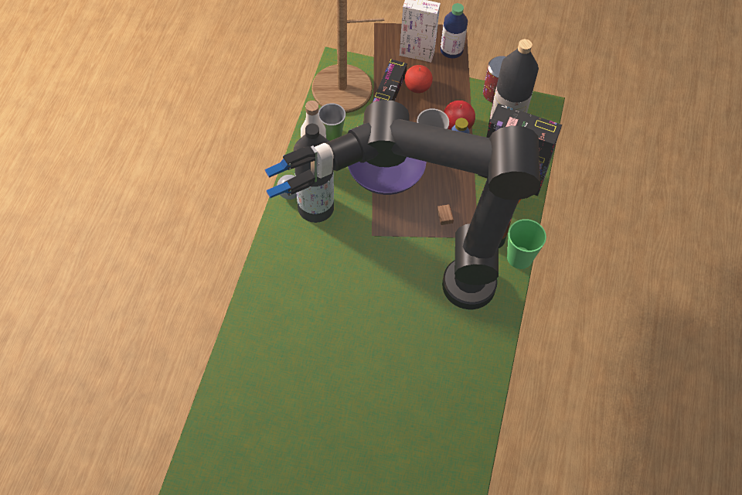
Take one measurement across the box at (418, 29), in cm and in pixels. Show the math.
Physical size ≈ 9.2 cm
Endpoints: (401, 27), (436, 32)
Size in the image = √((436 - 401)² + (32 - 27)²) = 35 px
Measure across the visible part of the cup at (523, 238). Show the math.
Physical size ≈ 11.3 cm
Endpoints: (508, 262), (535, 222)
Size in the image = √((535 - 508)² + (262 - 222)²) = 48 px
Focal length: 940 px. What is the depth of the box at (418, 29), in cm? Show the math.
Depth = focal length · physical size / size in the image = 940 · 9.2 / 35 = 247.1 cm
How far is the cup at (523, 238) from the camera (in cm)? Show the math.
Depth = focal length · physical size / size in the image = 940 · 11.3 / 48 = 221.3 cm
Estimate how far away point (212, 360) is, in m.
2.08
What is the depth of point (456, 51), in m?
2.51
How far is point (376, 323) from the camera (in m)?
2.13
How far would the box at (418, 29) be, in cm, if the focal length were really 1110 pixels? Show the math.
Depth = focal length · physical size / size in the image = 1110 · 9.2 / 35 = 291.8 cm
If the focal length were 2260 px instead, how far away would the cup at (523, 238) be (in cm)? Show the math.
Depth = focal length · physical size / size in the image = 2260 · 11.3 / 48 = 532.0 cm
